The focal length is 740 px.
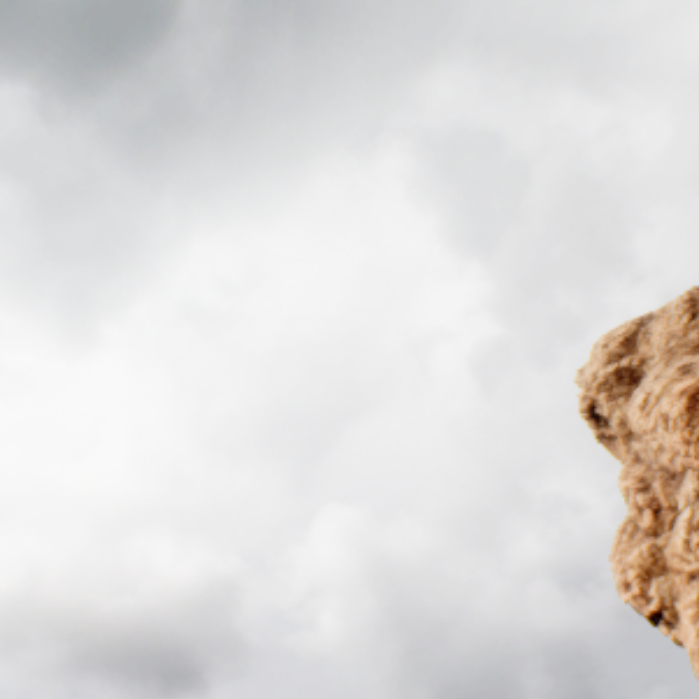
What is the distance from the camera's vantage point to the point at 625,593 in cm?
2983

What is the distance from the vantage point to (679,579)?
27.2m

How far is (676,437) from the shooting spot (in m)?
24.7

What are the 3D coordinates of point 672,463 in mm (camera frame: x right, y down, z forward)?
(11469, 4175, 28402)

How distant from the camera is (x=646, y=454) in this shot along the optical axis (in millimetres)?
31534

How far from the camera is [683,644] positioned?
26367 mm

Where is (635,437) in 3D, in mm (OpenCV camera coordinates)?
(11809, 3791, 32860)

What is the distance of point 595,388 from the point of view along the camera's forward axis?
3881cm

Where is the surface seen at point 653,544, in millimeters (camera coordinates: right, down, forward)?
(10941, 7170, 28574)

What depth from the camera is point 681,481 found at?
28.0 meters

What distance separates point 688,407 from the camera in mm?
24479

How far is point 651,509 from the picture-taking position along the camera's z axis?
1139 inches
